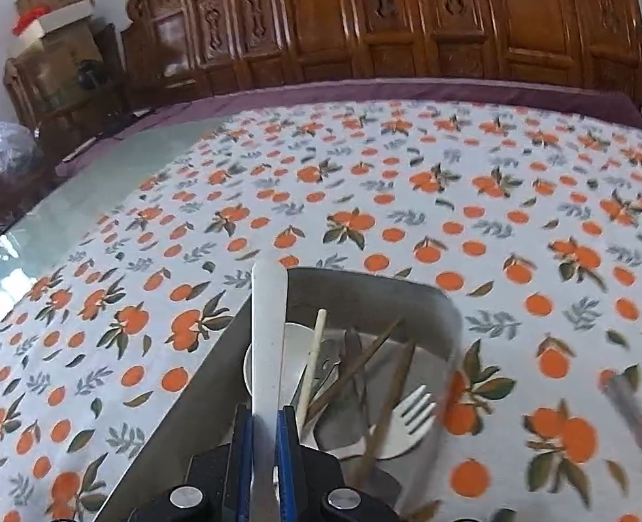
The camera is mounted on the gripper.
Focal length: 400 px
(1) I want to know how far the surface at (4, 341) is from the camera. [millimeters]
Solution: Approximately 353 millimeters
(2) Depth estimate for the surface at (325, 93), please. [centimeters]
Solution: Approximately 115.9 centimeters
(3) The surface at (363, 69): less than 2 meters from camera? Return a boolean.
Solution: True
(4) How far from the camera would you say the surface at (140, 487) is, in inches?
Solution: Approximately 6.2 inches
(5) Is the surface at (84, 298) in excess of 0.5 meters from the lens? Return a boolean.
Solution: False
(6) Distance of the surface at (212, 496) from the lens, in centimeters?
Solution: Approximately 7.3 centimeters
